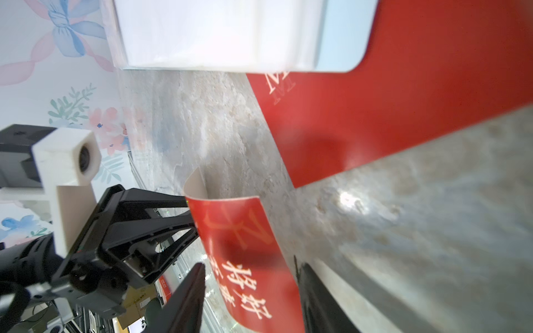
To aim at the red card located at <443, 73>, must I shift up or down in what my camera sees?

Up.

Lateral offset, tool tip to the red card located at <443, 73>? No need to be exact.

5 cm to the right.

